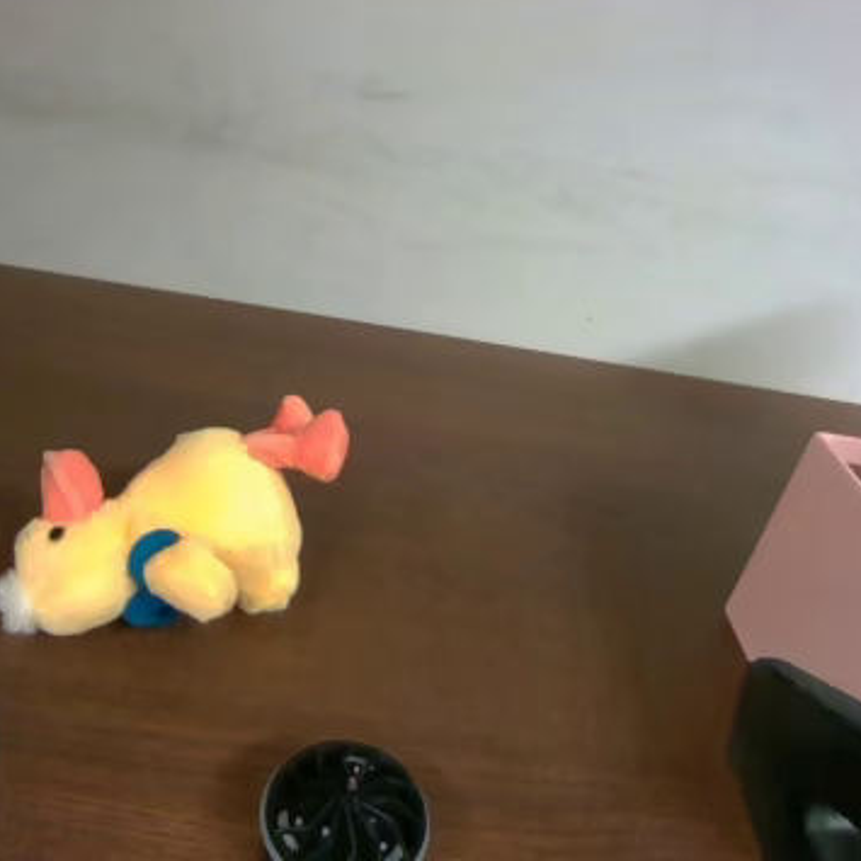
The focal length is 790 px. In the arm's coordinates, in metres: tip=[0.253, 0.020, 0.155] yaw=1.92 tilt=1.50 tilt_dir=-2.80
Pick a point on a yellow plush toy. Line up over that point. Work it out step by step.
Yellow plush toy: pixel (151, 556)
Spot straight below the gripper: below the picture
Gap right in the picture ≈ -0.064 m
Gap up in the picture ≈ 0.170 m
Picture right, in the arm's axes = (cos(yaw), sin(yaw)) = (cos(1.92), sin(1.92)) = (-0.342, 0.940)
Picture up, in the arm's axes = (-sin(yaw), cos(yaw)) = (-0.940, -0.342)
Move = gap right × picture right + gap up × picture up = -0.064 × (-0.342, 0.940) + 0.170 × (-0.940, -0.342) = (-0.138, -0.118) m
New position = tip + move = (0.253, 0.020) + (-0.138, -0.118) = (0.115, -0.098) m
Distance to move = √((-0.138)² + (-0.118)²) = 0.182 m
Lined up to begin with (within 0.02 m)? 0.182 ≥ 0.02, so no
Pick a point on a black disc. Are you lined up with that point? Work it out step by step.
Black disc: pixel (345, 811)
Spot straight below the gripper: below the picture
Gap right in the picture ≈ 0.015 m
Gap up in the picture ≈ 0.081 m
Picture right, in the arm's axes = (cos(yaw), sin(yaw)) = (cos(1.92), sin(1.92)) = (-0.342, 0.940)
Picture up, in the arm's axes = (-sin(yaw), cos(yaw)) = (-0.940, -0.342)
Move = gap right × picture right + gap up × picture up = 0.015 × (-0.342, 0.940) + 0.081 × (-0.940, -0.342) = (-0.081, -0.014) m
New position = tip + move = (0.253, 0.020) + (-0.081, -0.014) = (0.172, 0.006) m
Distance to move = √((-0.081)² + (-0.014)²) = 0.082 m
Lined up (within 0.02 m)? 0.082 ≥ 0.02, so no
